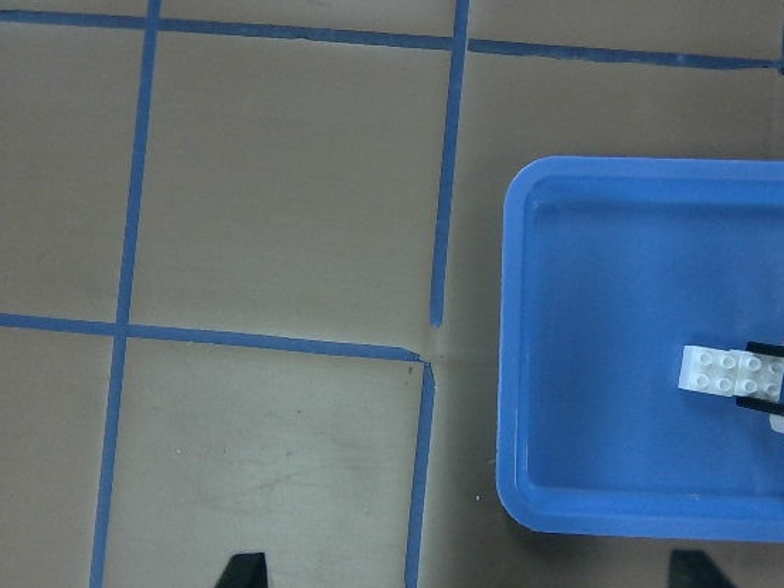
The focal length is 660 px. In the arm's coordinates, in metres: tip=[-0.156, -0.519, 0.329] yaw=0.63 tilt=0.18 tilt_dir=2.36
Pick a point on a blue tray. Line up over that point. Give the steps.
Blue tray: pixel (635, 259)
Where the gripper would land: (455, 428)
Error right in the image ≈ 0.138 m
Error up in the image ≈ 0.125 m
Image right, in the arm's axes = (cos(yaw), sin(yaw)) = (cos(0.63), sin(0.63)) = (0.808, 0.589)
Image up, in the arm's axes = (-sin(yaw), cos(yaw)) = (-0.589, 0.808)
Move = error right · image right + error up · image up = 0.138 · (0.808, 0.589) + 0.125 · (-0.589, 0.808) = (0.038, 0.182) m
Goal = tip + move = (-0.156, -0.519) + (0.038, 0.182) = (-0.118, -0.337) m
Distance to move = √(0.038² + 0.182²) = 0.186 m
Lined up to begin with (within 0.02 m)? 0.186 ≥ 0.02, so no
